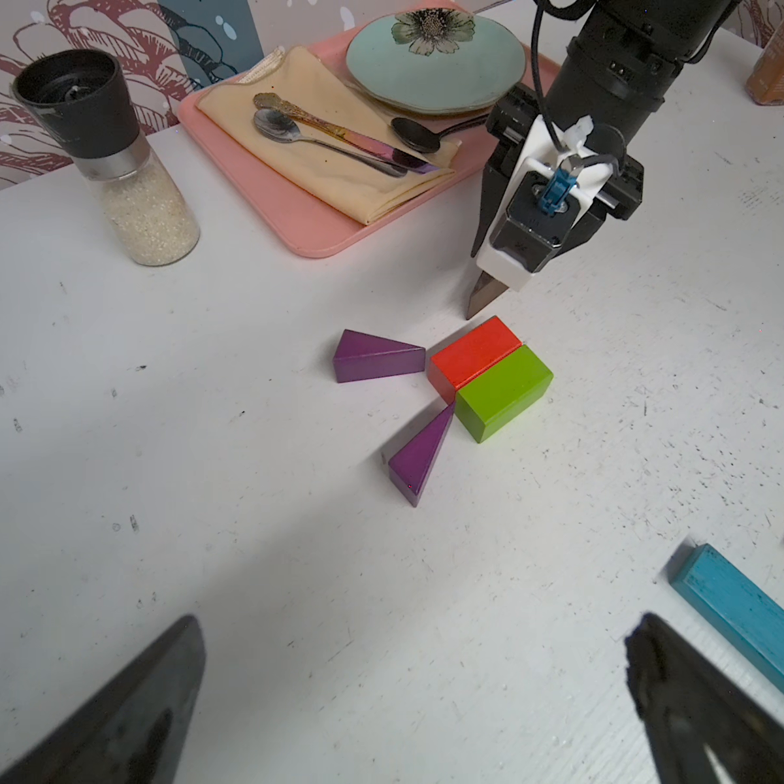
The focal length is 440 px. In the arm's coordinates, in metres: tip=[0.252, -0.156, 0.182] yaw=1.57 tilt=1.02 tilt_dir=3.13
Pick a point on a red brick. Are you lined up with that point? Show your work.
Red brick: pixel (475, 352)
Where the gripper would land if it went straight down: (409, 657)
Error right in the image ~ 0.046 m
Error up in the image ~ 0.168 m
Image right, in the arm's axes = (cos(yaw), sin(yaw)) = (cos(1.57), sin(1.57)) = (0.001, 1.000)
Image up, in the arm's axes = (-sin(yaw), cos(yaw)) = (-1.000, 0.001)
Move = error right * image right + error up * image up = 0.046 * (0.001, 1.000) + 0.168 * (-1.000, 0.001) = (-0.168, 0.046) m
Target = tip + move = (0.252, -0.156) + (-0.168, 0.046) = (0.084, -0.110) m
Length of the move = sqrt((-0.168)**2 + 0.046**2) = 0.174 m
Lined up (within 0.02 m)? 0.174 >= 0.02, so no
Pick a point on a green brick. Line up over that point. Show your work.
Green brick: pixel (502, 392)
Where the gripper would land if it went straight down: (409, 657)
Error right in the image ~ 0.061 m
Error up in the image ~ 0.138 m
Image right, in the arm's axes = (cos(yaw), sin(yaw)) = (cos(1.57), sin(1.57)) = (0.001, 1.000)
Image up, in the arm's axes = (-sin(yaw), cos(yaw)) = (-1.000, 0.001)
Move = error right * image right + error up * image up = 0.061 * (0.001, 1.000) + 0.138 * (-1.000, 0.001) = (-0.138, 0.061) m
Target = tip + move = (0.252, -0.156) + (-0.138, 0.061) = (0.114, -0.095) m
Length of the move = sqrt((-0.138)**2 + 0.061**2) = 0.151 m
Lined up before the move (within 0.02 m)? 0.151 >= 0.02, so no
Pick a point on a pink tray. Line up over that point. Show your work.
Pink tray: pixel (319, 234)
Where the gripper would land if it went straight down: (409, 657)
Error right in the image ~ -0.079 m
Error up in the image ~ 0.301 m
Image right, in the arm's axes = (cos(yaw), sin(yaw)) = (cos(1.57), sin(1.57)) = (0.001, 1.000)
Image up, in the arm's axes = (-sin(yaw), cos(yaw)) = (-1.000, 0.001)
Move = error right * image right + error up * image up = -0.079 * (0.001, 1.000) + 0.301 * (-1.000, 0.001) = (-0.301, -0.079) m
Target = tip + move = (0.252, -0.156) + (-0.301, -0.079) = (-0.049, -0.235) m
Length of the move = sqrt((-0.301)**2 + (-0.079)**2) = 0.311 m
Lined up before the move (within 0.02 m)? 0.311 >= 0.02, so no
